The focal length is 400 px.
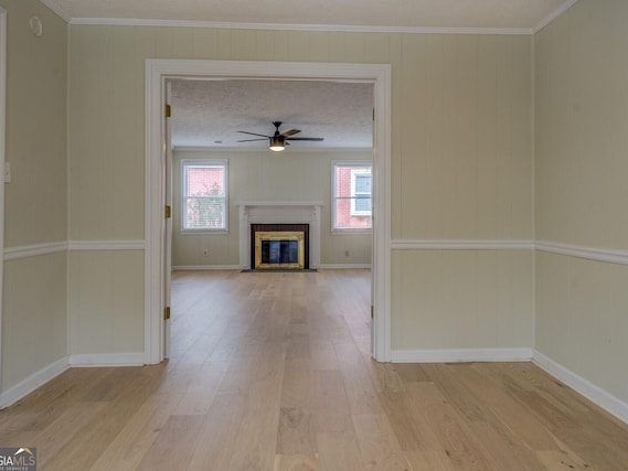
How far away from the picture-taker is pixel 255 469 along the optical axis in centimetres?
166

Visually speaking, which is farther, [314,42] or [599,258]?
[314,42]

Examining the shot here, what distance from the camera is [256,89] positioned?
460cm

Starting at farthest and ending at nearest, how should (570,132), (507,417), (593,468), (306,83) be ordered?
(306,83)
(570,132)
(507,417)
(593,468)

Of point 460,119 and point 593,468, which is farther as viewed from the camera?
point 460,119

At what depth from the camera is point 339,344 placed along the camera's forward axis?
10.8ft

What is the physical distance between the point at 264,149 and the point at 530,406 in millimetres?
6982

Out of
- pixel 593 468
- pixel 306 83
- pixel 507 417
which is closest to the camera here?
pixel 593 468

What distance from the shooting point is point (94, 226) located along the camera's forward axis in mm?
2846

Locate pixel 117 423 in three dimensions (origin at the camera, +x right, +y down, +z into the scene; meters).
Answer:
(-1.01, 0.96, 2.04)

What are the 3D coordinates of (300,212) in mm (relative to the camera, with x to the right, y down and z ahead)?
(-276, -488, 8332)

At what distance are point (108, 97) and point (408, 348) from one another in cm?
282

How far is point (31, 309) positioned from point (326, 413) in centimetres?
189

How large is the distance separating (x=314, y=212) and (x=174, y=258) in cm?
304

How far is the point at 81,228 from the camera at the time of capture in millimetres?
2838

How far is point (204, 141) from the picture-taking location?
762 centimetres

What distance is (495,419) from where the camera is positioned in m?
2.06

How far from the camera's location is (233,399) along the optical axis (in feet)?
7.54

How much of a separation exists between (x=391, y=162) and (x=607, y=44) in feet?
4.54

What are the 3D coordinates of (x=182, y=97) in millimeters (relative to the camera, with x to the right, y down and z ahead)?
(-1605, -1687, 4865)

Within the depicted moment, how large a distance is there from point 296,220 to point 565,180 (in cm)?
612

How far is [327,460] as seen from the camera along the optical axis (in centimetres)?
171

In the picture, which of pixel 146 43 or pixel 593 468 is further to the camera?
pixel 146 43
